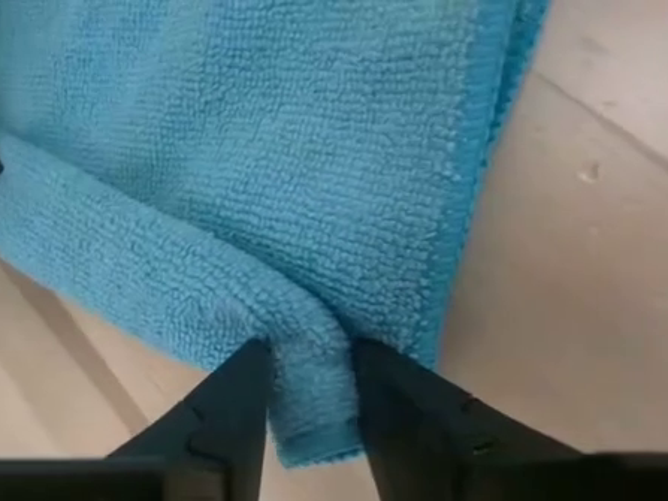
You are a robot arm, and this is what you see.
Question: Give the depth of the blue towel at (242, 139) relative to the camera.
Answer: Roughly 11.5 cm from the viewpoint.

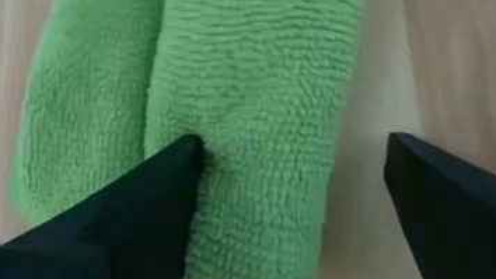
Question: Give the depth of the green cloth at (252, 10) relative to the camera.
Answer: Roughly 10.5 cm from the viewpoint.

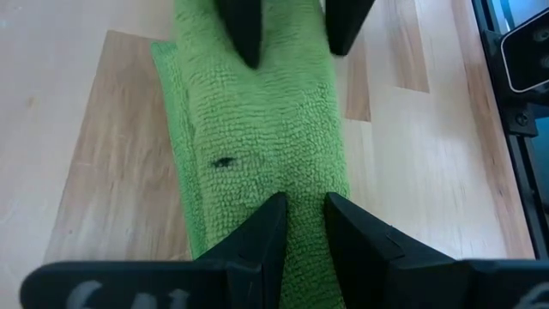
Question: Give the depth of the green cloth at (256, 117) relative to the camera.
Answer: Roughly 11.6 cm from the viewpoint.

